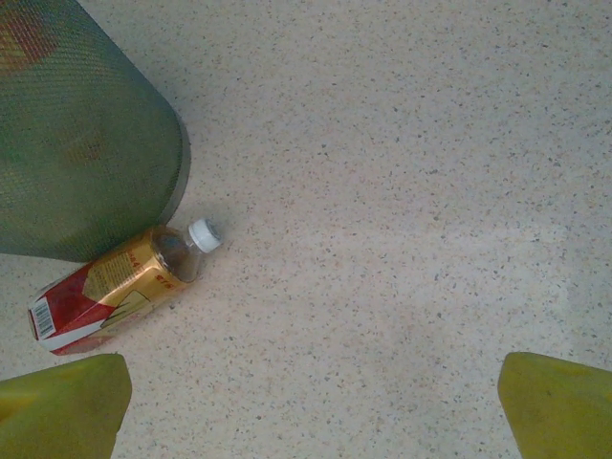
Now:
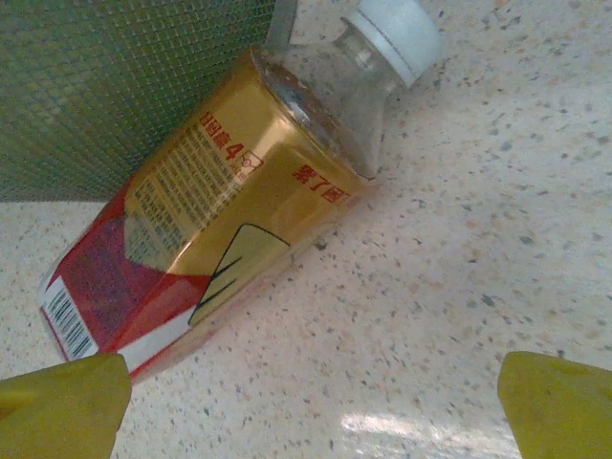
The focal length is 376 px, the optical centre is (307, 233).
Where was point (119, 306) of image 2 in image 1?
[72, 314]
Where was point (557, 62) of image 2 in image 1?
[266, 251]
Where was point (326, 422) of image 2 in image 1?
[153, 390]
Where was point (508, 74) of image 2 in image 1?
[251, 251]
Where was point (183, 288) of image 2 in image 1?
[102, 310]
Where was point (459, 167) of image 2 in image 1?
[229, 283]
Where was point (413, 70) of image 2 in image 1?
[207, 249]
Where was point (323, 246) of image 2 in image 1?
[171, 305]
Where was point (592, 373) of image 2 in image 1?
on the gripper
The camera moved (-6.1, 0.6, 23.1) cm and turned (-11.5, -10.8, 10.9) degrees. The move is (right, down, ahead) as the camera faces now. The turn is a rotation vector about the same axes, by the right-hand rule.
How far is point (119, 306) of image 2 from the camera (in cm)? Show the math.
Same point in image 1: (72, 314)
Lens distortion: small
Without the rotation = (72, 314) rotated by (11.5, 10.8, -10.9) degrees = (176, 265)
Disparity in x = 176 - 119 = 57 px
Pixels from centre = 176 - 307 = -131 px
Depth = (focal length * move right - pixels from centre * move ahead) / disparity = (376 * (-6.1) - (-131) * 23.1) / 57 = (-2293.6 - (-3026.1)) / 57 = 732.5 / 57 = 12.9 cm
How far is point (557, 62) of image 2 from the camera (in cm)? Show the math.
Same point in image 1: (266, 251)
Lens distortion: small
Without the rotation = (266, 251) rotated by (11.5, 10.8, -10.9) degrees = (334, 176)
Disparity in x = 334 - 557 = -223 px
Pixels from centre = 334 - 307 = 27 px
Depth = (focal length * move right - pixels from centre * move ahead) / disparity = (376 * (-6.1) - 27 * 23.1) / (-223) = (-2293.6 - 623.7) / (-223) = -2917.3 / (-223) = 13.1 cm
